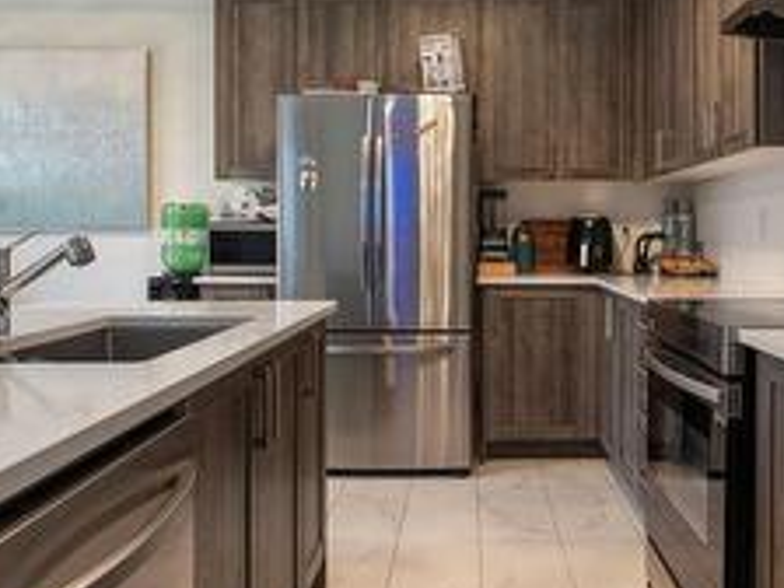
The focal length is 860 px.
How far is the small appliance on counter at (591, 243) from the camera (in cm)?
439.8
